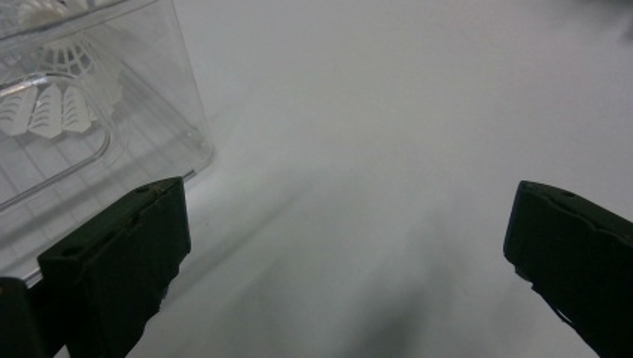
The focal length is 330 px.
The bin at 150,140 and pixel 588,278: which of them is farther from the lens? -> I think the bin at 150,140.
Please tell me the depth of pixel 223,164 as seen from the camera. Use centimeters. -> I'd estimate 15 centimeters.
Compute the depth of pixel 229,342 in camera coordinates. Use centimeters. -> The depth is 11 centimeters.
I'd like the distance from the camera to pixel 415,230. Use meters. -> Pixel 415,230 sits about 0.14 meters away.
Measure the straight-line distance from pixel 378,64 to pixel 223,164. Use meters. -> The distance is about 0.12 meters.
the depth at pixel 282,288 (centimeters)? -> About 12 centimeters.
